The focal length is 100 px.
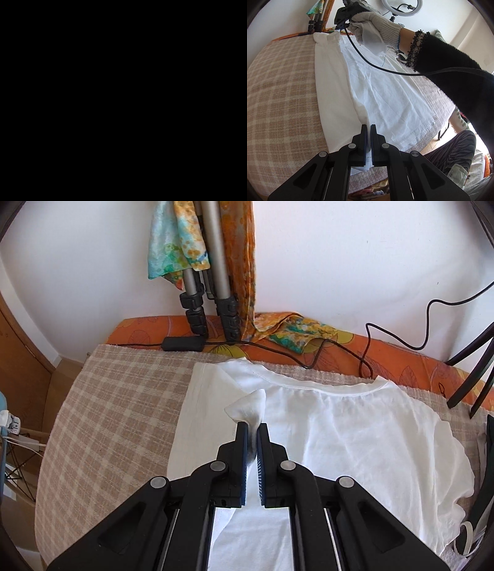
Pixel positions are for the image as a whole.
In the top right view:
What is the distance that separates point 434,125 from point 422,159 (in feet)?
0.89

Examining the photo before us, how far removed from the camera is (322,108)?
0.15 meters

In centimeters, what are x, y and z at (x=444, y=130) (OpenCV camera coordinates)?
(99.7, 37.2, 91.6)

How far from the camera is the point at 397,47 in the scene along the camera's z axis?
18.1cm

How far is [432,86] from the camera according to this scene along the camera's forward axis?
43.5 cm

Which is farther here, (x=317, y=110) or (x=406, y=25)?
(x=406, y=25)

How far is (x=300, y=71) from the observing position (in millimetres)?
181

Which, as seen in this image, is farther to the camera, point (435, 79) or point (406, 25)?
point (406, 25)

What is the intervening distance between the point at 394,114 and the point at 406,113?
0.127 feet

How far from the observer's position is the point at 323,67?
20.5 cm

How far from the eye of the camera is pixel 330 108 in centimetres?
15.9

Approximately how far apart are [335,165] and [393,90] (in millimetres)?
236

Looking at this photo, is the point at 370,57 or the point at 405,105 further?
the point at 370,57

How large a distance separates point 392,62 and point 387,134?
0.946ft

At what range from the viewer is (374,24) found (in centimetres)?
16.3

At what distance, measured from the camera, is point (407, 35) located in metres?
0.15

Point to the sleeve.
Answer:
[447,65]

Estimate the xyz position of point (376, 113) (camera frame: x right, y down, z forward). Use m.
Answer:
(0.016, 0.023, 0.192)
